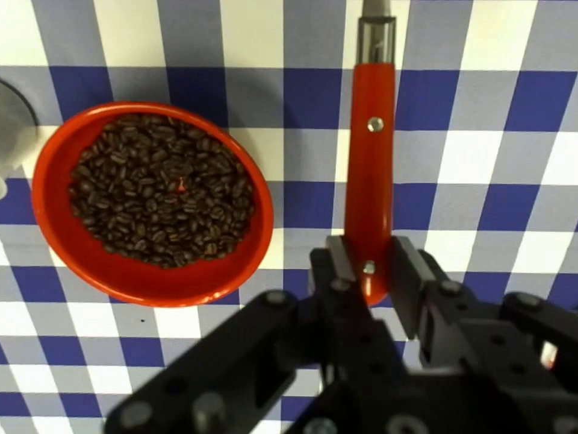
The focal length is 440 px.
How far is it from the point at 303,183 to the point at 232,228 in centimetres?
6.7

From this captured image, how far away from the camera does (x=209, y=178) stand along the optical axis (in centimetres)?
32.7

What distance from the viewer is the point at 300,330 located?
11.6cm

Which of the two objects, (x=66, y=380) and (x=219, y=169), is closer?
(x=219, y=169)

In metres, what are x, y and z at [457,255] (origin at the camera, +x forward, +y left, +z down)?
(0.389, -0.147, 0.034)

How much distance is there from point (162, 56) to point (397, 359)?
0.276 meters

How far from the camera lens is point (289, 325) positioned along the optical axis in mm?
111

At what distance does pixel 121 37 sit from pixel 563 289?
1.399ft

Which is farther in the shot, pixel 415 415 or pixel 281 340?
pixel 281 340

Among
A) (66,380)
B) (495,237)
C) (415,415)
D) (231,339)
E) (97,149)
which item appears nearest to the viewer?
(415,415)

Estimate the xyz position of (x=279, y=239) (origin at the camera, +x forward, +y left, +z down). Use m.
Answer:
(0.379, 0.009, 0.019)

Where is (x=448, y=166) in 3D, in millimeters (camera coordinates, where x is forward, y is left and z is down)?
(346, -124, -39)

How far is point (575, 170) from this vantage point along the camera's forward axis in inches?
13.74

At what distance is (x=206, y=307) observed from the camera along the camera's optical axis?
41.9 cm

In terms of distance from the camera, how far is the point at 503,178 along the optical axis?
0.351 metres

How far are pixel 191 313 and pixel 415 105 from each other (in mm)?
273

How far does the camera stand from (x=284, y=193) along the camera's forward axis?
357 mm

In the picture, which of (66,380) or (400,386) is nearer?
(400,386)

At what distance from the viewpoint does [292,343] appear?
4.55 inches

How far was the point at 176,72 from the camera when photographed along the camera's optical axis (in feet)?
1.014

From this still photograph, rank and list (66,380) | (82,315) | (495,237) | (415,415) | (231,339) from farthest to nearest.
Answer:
1. (66,380)
2. (82,315)
3. (495,237)
4. (231,339)
5. (415,415)

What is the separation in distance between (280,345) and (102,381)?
43.7 centimetres
